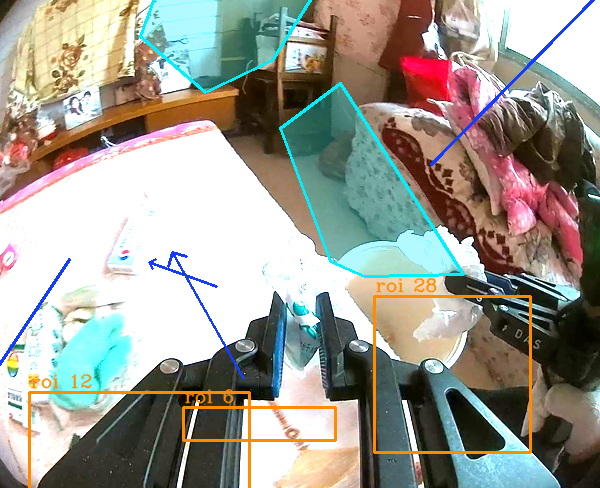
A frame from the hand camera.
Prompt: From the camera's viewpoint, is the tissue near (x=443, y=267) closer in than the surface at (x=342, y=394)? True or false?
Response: False.

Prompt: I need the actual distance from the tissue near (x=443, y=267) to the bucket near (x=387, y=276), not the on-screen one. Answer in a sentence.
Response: Taking depth into account, the tissue near (x=443, y=267) and the bucket near (x=387, y=276) are 12.8 inches apart.

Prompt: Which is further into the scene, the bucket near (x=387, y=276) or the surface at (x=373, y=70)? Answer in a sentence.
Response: Seen from the camera, of the bucket near (x=387, y=276) and the surface at (x=373, y=70) the further one is the surface at (x=373, y=70).

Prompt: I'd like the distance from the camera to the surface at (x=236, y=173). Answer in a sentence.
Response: From the lens, the surface at (x=236, y=173) is about 16.6 inches away.

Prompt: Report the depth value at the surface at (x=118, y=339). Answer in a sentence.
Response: The estimated depth of the surface at (x=118, y=339) from the camera is 6.7 inches.

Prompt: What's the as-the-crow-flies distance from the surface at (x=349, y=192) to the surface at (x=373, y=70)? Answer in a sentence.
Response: The segment joining the surface at (x=349, y=192) and the surface at (x=373, y=70) has a length of 36.7 inches.

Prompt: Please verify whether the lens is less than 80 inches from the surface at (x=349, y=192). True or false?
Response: True.

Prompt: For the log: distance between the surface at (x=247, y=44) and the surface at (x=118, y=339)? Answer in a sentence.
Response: The distance of the surface at (x=247, y=44) from the surface at (x=118, y=339) is about 68.9 inches.

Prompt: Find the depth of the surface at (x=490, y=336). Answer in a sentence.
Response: In this image, the depth of the surface at (x=490, y=336) is roughly 22.2 inches.

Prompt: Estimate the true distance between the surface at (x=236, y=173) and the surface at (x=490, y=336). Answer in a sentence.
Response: A string stretched from the surface at (x=236, y=173) to the surface at (x=490, y=336) would measure 33.3 inches.

